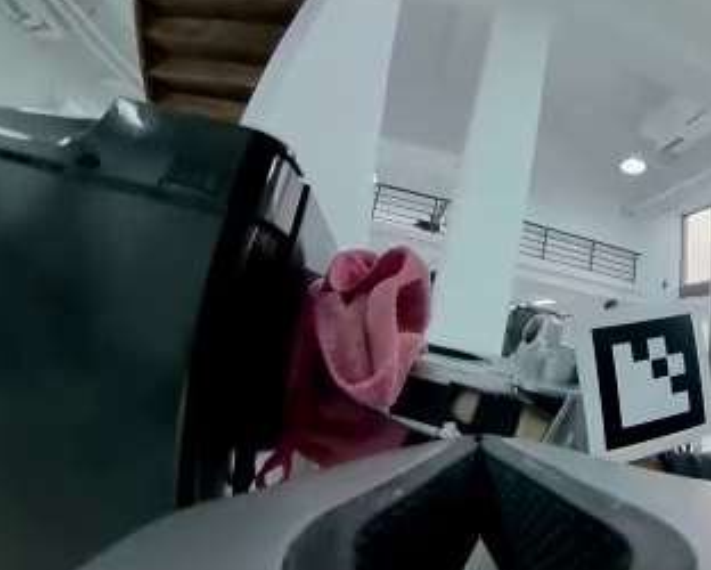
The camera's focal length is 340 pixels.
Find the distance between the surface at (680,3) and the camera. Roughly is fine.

0.87 metres

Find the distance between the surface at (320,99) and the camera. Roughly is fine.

1.80 metres

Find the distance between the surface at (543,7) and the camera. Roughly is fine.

1.03 metres

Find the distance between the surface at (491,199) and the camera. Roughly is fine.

0.95 metres

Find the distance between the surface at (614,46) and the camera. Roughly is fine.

1.14 metres

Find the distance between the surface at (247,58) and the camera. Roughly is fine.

2.10 metres

